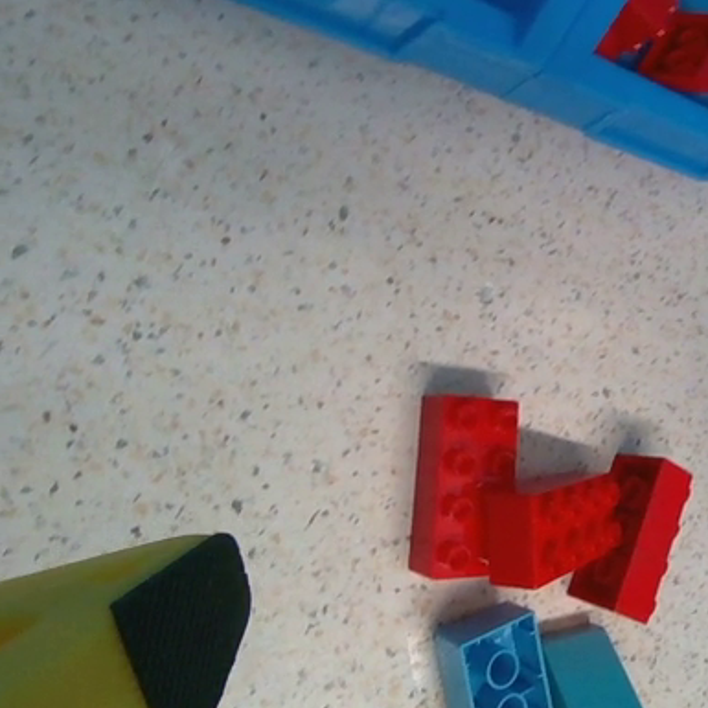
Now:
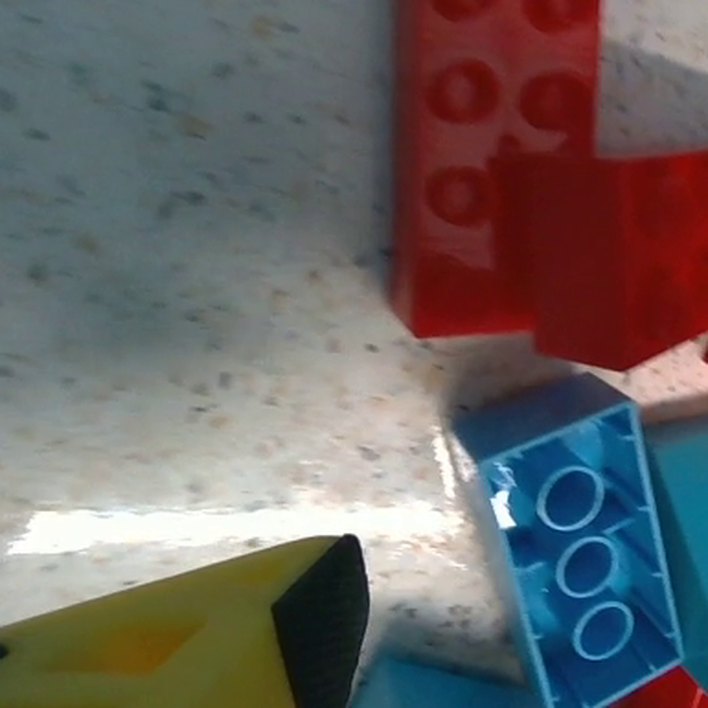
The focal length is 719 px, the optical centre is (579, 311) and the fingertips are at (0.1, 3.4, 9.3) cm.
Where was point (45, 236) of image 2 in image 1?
[258, 534]
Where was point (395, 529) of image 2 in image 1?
[400, 702]
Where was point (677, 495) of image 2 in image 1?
[557, 673]
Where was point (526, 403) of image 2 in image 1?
[476, 618]
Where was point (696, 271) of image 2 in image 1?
[566, 541]
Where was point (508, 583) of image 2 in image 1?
out of view
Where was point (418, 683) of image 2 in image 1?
out of view
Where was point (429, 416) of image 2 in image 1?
[422, 629]
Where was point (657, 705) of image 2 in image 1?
out of view
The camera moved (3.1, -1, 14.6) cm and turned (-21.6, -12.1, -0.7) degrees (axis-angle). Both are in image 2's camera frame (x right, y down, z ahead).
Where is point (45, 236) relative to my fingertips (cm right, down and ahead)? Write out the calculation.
Same point in image 1: (258, 534)
Lens distortion: small
Corrected for the turn = (258, 534) rotated by (21.6, 12.1, 0.7) degrees = (436, 247)
Shift in x = 436 - 45 = 391 px
Pixels from centre = 436 - 579 = -143 px
Depth = (focal length × move right - pixels from centre × move ahead) / shift = (719 × 3.1 - (-143) × 14.6) / 391 = (2228.9 - (-2087.8)) / 391 = 4316.7 / 391 = 11.0 cm
Right of the camera = (x - centre x) × depth / focal length = (45 - 579) × 11.0 / 719 = -8.2 cm
Down from the camera = (y - centre y) × depth / focal length = (236 - 311) × 11.0 / 719 = -1.1 cm
From the fingertips = (right, down, depth) - fingertips = (-8.2, -1.1, 11.0) - (0.1, 3.4, 9.3) = (-8.3, -4.5, 1.7) cm
Between the fingers? no
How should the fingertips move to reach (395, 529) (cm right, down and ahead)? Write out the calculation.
Same point in image 1: (400, 702)
Lens distortion: small
Corrected for the turn = (400, 702) rotated by (21.6, 12.1, 0.7) degrees = (566, 391)
Shift in x = 566 - 395 = 171 px
Pixels from centre = 566 - 579 = -13 px
Depth = (focal length × move right - pixels from centre × move ahead) / shift = (719 × 3.1 - (-13) × 14.6) / 171 = (2228.9 - (-189.8)) / 171 = 2418.7 / 171 = 14.1 cm
Right of the camera = (x - centre x) × depth / focal length = (395 - 579) × 14.1 / 719 = -3.6 cm
Down from the camera = (y - centre y) × depth / focal length = (529 - 311) × 14.1 / 719 = 4.3 cm
From the fingertips = (right, down, depth) - fingertips = (-3.6, 4.3, 14.1) - (0.1, 3.4, 9.3) = (-3.7, 0.9, 4.8) cm
Between the fingers? no
